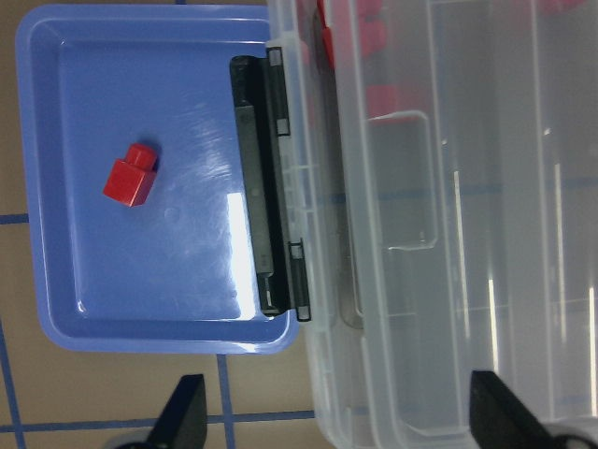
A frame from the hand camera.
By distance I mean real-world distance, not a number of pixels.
- Measure the straight-line distance from the spot at (272, 171) to the spot at (238, 160).
- roughly 6.1 in
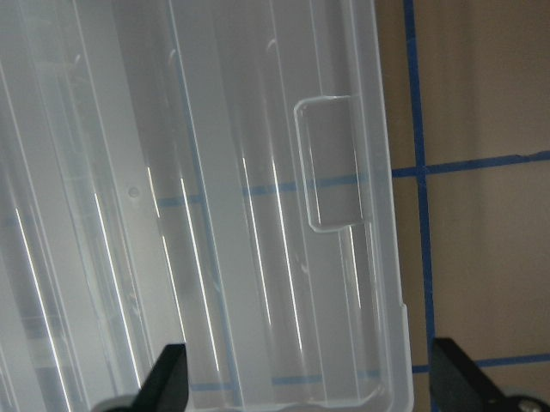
- Measure the straight-line distance from the spot at (496, 301) to the spot at (437, 230).
- roughly 4.4 in
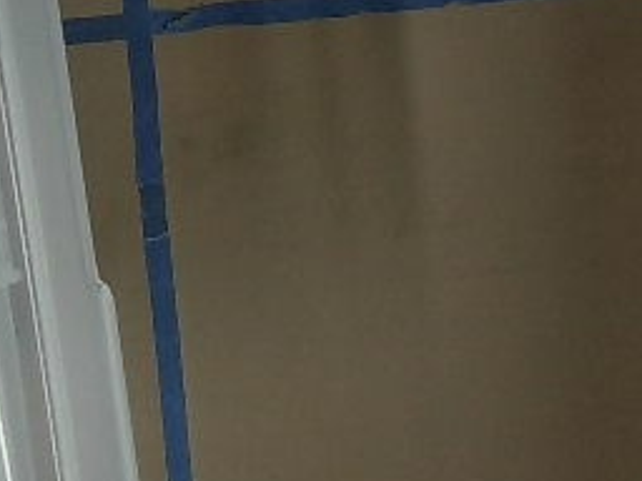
- Measure the straight-line distance from the spot at (389, 216) to the spot at (603, 299).
- roughly 3.7 in
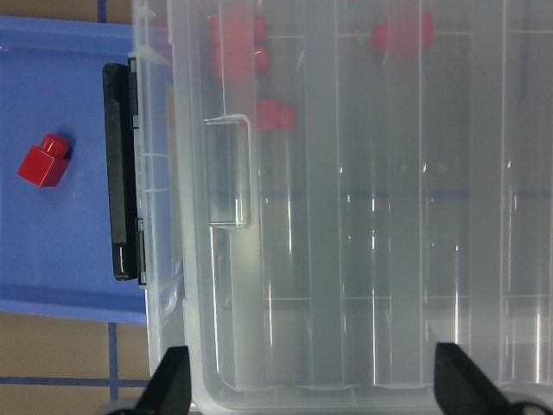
- Measure the straight-line distance from the spot at (84, 169) to the spot at (1, 227).
- roughly 5.0 in
